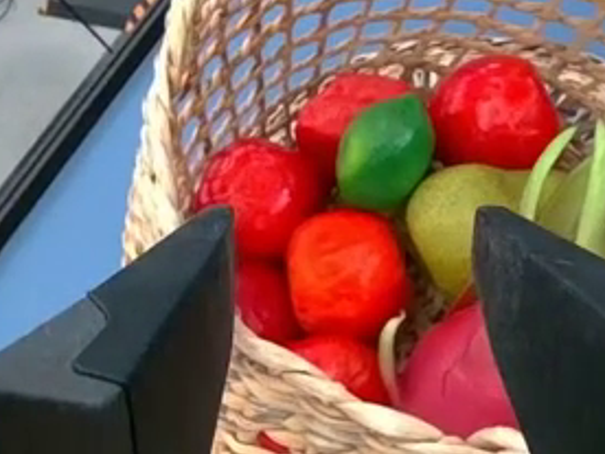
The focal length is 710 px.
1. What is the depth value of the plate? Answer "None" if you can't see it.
None
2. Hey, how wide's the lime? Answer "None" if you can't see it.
That'd be about 5.0 centimetres.
